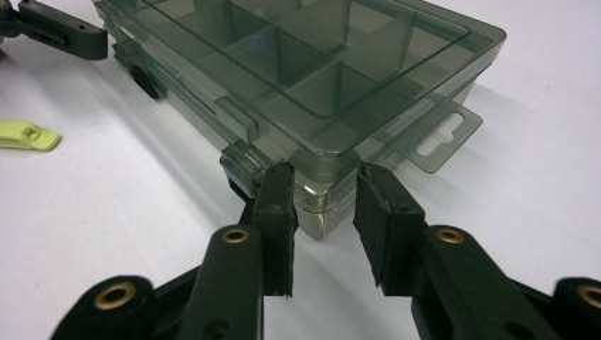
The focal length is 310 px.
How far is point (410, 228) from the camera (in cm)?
7.2
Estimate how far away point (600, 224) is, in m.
0.139
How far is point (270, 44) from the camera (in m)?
0.171
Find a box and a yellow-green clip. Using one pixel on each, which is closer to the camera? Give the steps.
Box: pixel (352, 88), depth: about 13.9 cm
Yellow-green clip: pixel (23, 135), depth: about 17.7 cm
Depths: 13.9 < 17.7
Closer to the camera: box
